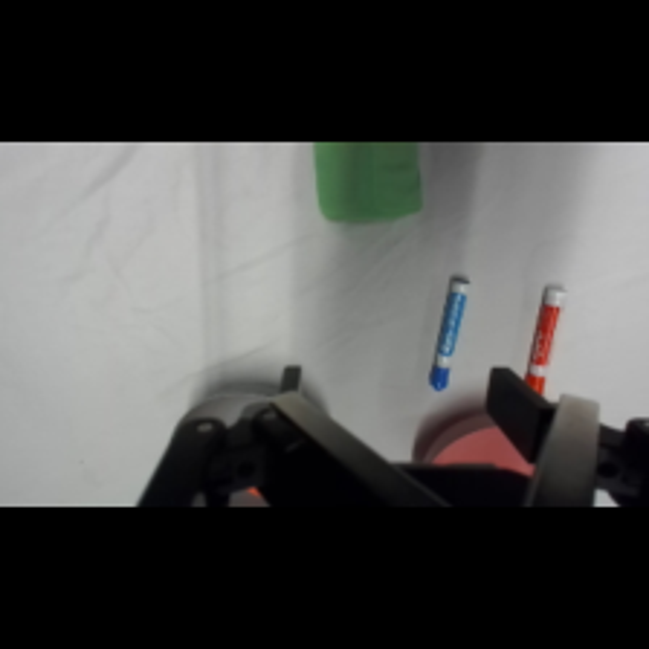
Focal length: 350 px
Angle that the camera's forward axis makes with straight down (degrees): 16
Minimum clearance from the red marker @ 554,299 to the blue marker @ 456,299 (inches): 3.1
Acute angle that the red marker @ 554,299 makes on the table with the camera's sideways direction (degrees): 86
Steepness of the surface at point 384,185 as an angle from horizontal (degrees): 18
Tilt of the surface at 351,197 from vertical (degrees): 70
